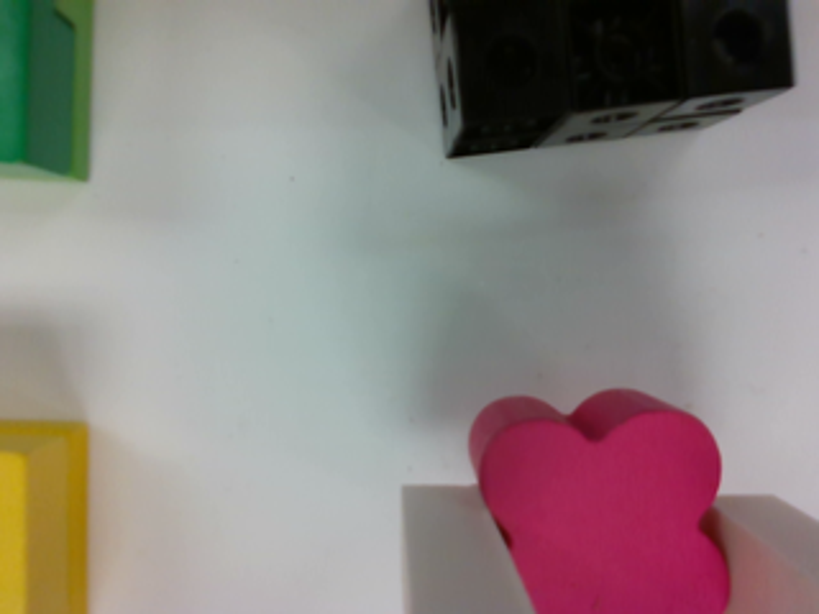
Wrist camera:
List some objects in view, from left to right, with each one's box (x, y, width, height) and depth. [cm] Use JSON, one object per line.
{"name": "yellow plastic block", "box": [0, 422, 87, 192], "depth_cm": 15.1}
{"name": "green plastic block", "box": [0, 0, 95, 179], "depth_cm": 14.6}
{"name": "black plastic cube block", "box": [433, 0, 135, 156], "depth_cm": 13.5}
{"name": "black plastic cube block", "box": [540, 0, 143, 146], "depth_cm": 13.6}
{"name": "black plastic cube block", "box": [668, 0, 125, 115], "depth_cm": 13.5}

